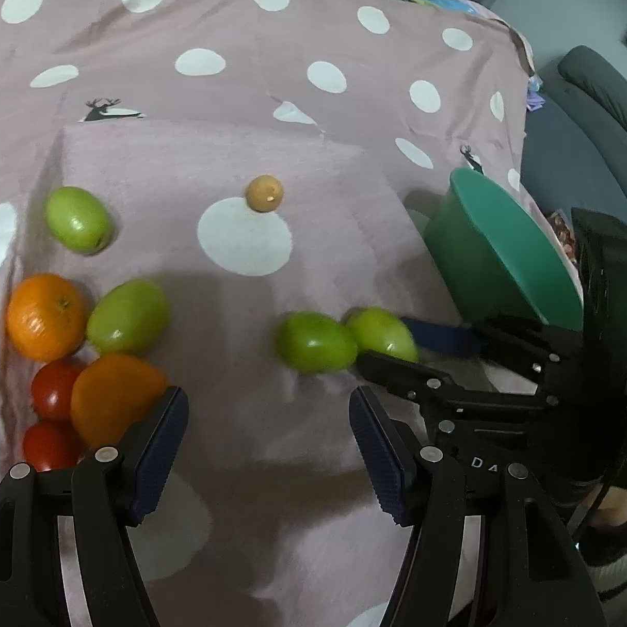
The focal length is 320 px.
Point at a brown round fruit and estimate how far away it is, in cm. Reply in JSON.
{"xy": [266, 192], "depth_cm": 22.0}
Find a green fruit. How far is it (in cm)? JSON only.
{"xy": [312, 341], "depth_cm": 16.3}
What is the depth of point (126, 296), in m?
0.138
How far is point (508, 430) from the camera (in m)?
0.091
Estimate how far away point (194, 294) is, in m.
0.186
